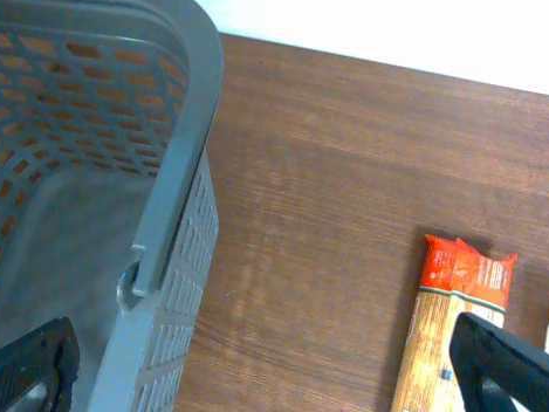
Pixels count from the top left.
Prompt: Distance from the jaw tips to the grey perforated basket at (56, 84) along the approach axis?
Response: 25.1 centimeters

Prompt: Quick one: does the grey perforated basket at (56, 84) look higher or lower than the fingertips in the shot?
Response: higher

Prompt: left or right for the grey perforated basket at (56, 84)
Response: left

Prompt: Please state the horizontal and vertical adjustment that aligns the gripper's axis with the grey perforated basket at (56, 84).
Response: 17.4 centimeters to the left, 2.2 centimeters up

